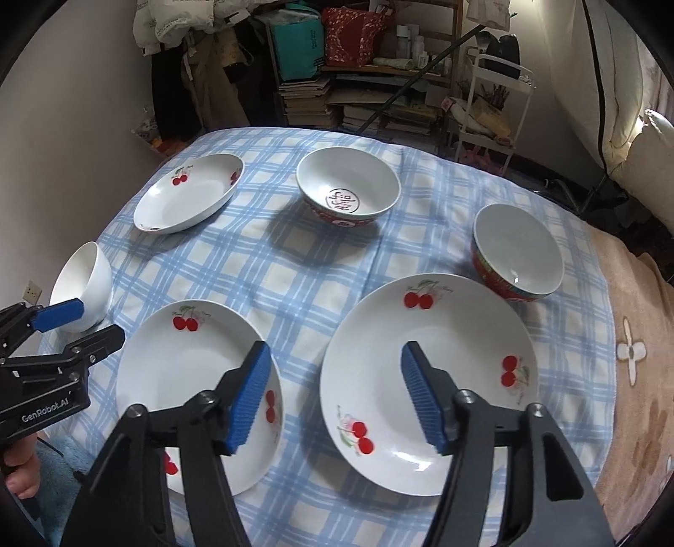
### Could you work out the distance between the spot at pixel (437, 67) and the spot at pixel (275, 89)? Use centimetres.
65.1 cm

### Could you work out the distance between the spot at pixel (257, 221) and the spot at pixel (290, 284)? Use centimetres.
9.9 cm

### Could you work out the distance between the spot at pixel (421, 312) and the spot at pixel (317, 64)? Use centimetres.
95.8 cm

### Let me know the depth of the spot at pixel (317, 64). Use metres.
0.707 m

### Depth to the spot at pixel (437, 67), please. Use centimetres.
63.9 cm

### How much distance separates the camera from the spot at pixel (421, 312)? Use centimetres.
22.8 cm

